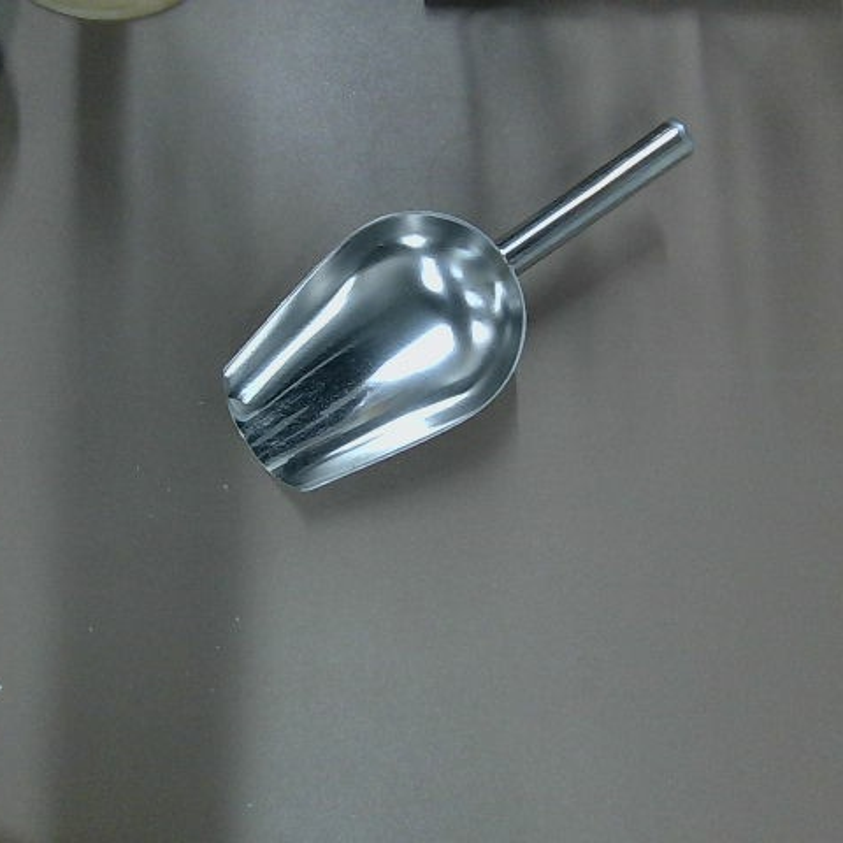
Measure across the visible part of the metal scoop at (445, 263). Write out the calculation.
Real span ~ 8.0 cm
Edges: (401, 213), (521, 350)
Span in pixels = sqrt((521 - 401)**2 + (350 - 213)**2) = 182 px
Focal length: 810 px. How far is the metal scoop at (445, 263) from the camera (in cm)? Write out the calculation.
Distance from the camera = focal length * real span / span in pixels = 810 * 8.0 / 182 = 35.6 cm
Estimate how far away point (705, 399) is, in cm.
38.8
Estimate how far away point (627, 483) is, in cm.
38.6
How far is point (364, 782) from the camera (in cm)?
37.7
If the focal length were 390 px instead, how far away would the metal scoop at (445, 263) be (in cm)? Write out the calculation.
Distance from the camera = focal length * real span / span in pixels = 390 * 8.0 / 182 = 17.1 cm
